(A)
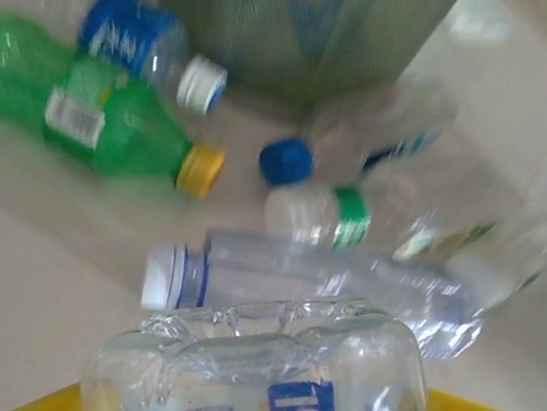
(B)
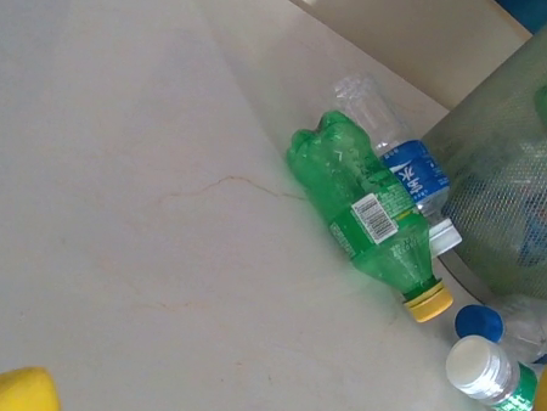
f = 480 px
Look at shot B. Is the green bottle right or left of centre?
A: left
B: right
B
